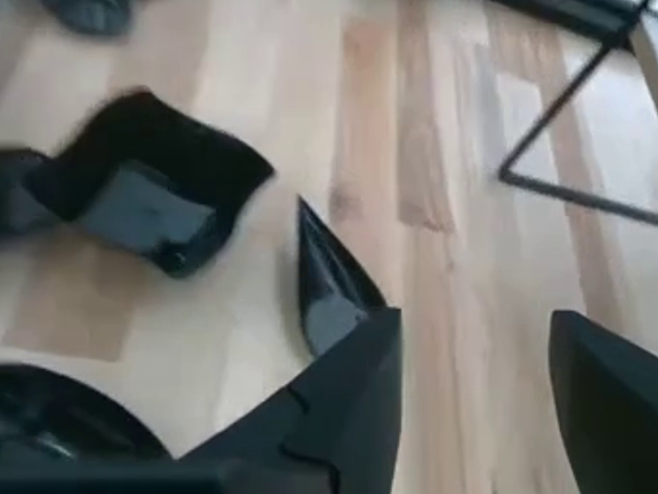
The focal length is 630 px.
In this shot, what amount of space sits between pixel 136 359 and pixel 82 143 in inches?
4.21

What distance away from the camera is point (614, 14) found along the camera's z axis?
0.60 metres

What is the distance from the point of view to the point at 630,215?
0.45m

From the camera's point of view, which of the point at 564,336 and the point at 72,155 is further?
the point at 72,155

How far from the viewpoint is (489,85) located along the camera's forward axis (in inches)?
19.21

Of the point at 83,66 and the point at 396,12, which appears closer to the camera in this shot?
the point at 83,66

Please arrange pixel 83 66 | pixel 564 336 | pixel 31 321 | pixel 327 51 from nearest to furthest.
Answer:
1. pixel 564 336
2. pixel 31 321
3. pixel 83 66
4. pixel 327 51

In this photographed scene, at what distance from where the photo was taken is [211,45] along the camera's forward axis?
0.42 meters

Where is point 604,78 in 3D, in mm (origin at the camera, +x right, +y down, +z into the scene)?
(258, -158, 551)

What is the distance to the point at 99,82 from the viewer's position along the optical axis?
1.231 feet

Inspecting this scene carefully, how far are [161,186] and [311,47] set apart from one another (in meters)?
0.18

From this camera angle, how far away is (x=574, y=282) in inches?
15.45

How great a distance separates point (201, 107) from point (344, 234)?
11.7 cm

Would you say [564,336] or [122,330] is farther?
[122,330]

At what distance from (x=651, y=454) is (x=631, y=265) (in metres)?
0.39

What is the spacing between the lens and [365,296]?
0.33 metres

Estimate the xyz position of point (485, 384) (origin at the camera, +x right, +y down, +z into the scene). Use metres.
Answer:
(0.085, 0.074, 0.331)

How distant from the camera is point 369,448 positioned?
76mm

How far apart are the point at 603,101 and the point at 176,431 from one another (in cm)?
44.6

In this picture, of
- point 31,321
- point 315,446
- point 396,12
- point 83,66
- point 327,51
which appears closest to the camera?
point 315,446

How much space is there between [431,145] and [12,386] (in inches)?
11.22

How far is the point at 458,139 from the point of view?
439 mm

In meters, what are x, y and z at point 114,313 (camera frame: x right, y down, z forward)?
(-0.095, 0.030, 0.300)
